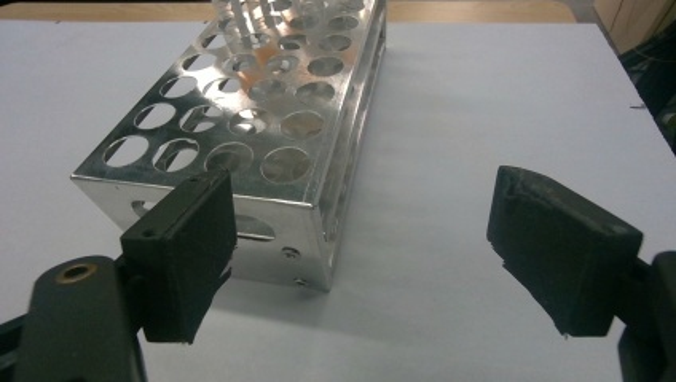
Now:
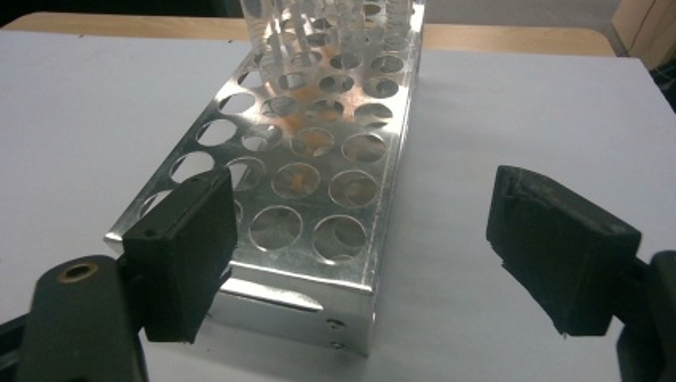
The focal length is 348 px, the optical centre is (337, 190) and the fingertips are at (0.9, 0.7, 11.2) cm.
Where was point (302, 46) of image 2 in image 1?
[264, 12]
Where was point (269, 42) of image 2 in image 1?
[232, 9]
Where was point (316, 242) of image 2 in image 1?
[264, 169]
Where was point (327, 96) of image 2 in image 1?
[285, 52]
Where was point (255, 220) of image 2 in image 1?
[210, 155]
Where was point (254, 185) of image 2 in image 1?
[210, 127]
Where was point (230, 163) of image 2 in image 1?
[191, 110]
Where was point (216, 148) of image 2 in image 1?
[177, 100]
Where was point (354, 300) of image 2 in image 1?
[299, 216]
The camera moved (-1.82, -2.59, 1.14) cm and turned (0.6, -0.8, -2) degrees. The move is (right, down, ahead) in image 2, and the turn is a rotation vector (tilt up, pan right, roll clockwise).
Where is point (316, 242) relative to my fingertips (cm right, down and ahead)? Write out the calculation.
In image 1: (264, 169)
Lens distortion: small
With the camera's turn undone = (264, 169) rotated by (-0.6, 0.8, 2) degrees = (270, 170)
Shift in y = 170 - 242 = -72 px
Pixels from centre = 170 - 190 = -20 px
Depth = (focal length × move down - pixels from centre × move ahead) / shift = (348 × (-2.59) - (-20) × 1.14) / (-72) = (-901.32 - (-22.8)) / (-72) = -878.52 / (-72) = 12.2 cm
Right of the camera = (x - centre x) × depth / focal length = (316 - 337) × 12.2 / 348 = -0.7 cm
Down from the camera = (y - centre y) × depth / focal length = (242 - 190) × 12.2 / 348 = 1.8 cm
From the fingertips = (right, down, depth) - fingertips = (-0.7, 1.8, 12.2) - (0.9, 0.7, 11.2) = (-1.6, 1.1, 1.0) cm
Between the fingers? maybe
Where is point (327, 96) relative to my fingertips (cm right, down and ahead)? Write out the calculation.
In image 1: (285, 52)
Lens distortion: small
With the camera's turn undone = (285, 52) rotated by (-0.6, 0.8, 2) degrees = (295, 55)
Shift in y = 55 - 96 = -41 px
Pixels from centre = 55 - 190 = -135 px
Depth = (focal length × move down - pixels from centre × move ahead) / shift = (348 × (-2.59) - (-135) × 1.14) / (-41) = (-901.32 - (-153.9)) / (-41) = -747.42 / (-41) = 18.2 cm
Right of the camera = (x - centre x) × depth / focal length = (327 - 337) × 18.2 / 348 = -0.5 cm
Down from the camera = (y - centre y) × depth / focal length = (96 - 190) × 18.2 / 348 = -4.9 cm
From the fingertips = (right, down, depth) - fingertips = (-0.5, -4.9, 18.2) - (0.9, 0.7, 11.2) = (-1.4, -5.6, 7.0) cm
Between the fingers? no
